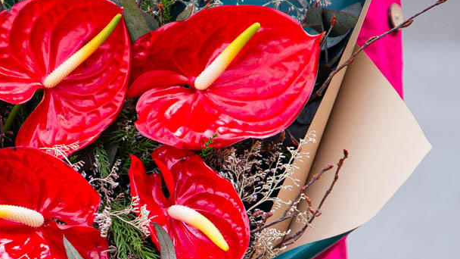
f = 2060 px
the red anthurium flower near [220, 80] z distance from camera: 53.0 in
